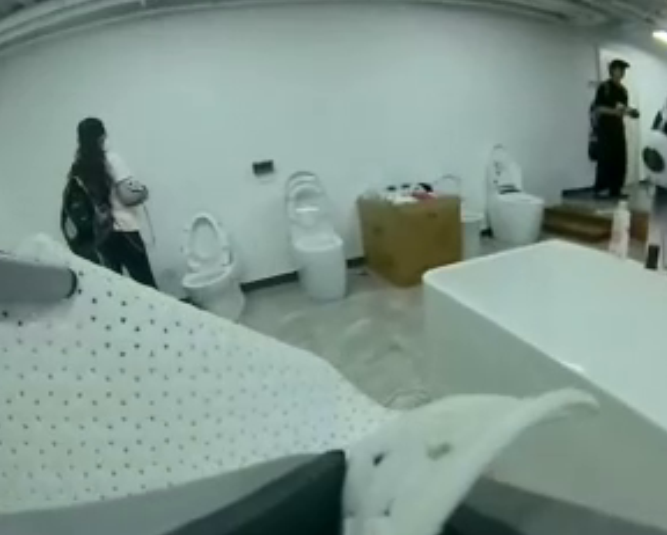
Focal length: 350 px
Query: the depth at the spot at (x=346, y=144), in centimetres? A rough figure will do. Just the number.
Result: 313
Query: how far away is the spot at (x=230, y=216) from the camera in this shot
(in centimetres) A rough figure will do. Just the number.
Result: 301
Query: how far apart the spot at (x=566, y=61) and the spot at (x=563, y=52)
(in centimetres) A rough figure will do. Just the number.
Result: 12
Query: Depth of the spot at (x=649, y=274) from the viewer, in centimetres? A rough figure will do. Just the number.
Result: 96
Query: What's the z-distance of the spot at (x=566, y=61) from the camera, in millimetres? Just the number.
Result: 3569
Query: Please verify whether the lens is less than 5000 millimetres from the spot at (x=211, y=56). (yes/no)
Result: yes
